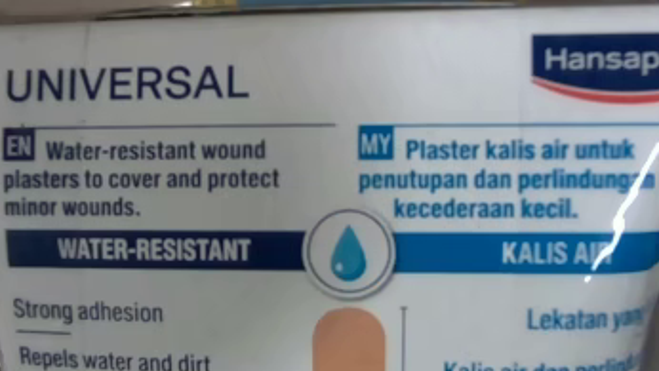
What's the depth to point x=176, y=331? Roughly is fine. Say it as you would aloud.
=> Sixty millimetres
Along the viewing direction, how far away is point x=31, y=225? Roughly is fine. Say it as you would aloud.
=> Sixty millimetres
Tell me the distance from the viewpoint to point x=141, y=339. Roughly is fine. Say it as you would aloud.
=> Sixty millimetres
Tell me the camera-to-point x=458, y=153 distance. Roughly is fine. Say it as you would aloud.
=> Fifty-six millimetres
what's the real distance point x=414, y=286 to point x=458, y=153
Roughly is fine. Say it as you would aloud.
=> Thirteen millimetres
